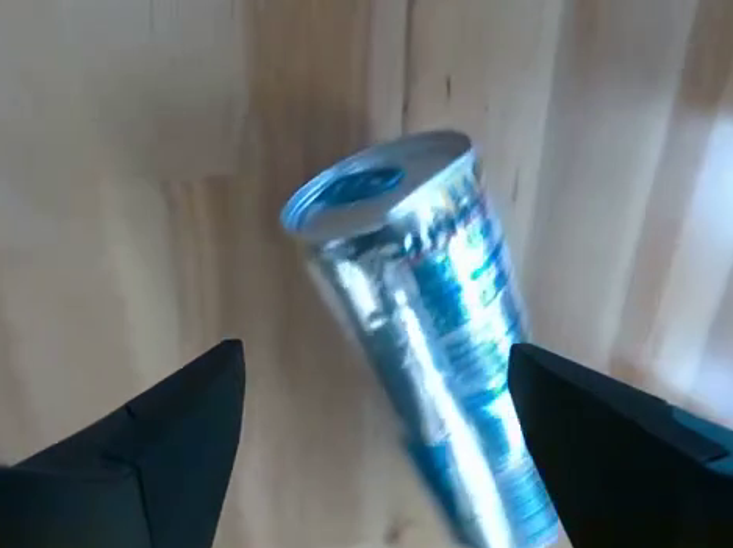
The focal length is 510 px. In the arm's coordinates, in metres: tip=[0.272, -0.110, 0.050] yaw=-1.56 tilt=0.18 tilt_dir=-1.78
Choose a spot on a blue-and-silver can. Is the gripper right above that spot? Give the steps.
Blue-and-silver can: pixel (435, 320)
Spot straight below the gripper: (342, 260)
Gap right in the picture: about 0.012 m
Gap up in the picture: about 0.005 m (measured in the arm's xy plane; from this camera angle, the point appears below the landing spot)
Picture right, in the arm's axes = (cos(yaw), sin(yaw)) = (cos(-1.56), sin(-1.56)) = (0.011, -1.000)
Picture up, in the arm's axes = (-sin(yaw), cos(yaw)) = (1.000, 0.011)
Move = gap right * picture right + gap up * picture up = 0.012 * (0.011, -1.000) + 0.005 * (1.000, 0.011) = (0.005, -0.012) m
New position = tip + move = (0.272, -0.110) + (0.005, -0.012) = (0.277, -0.122) m
Length of the move = sqrt(0.005^2 + (-0.012)^2) = 0.013 m
Lined up (within 0.02 m)? 0.013 < 0.02, so yes
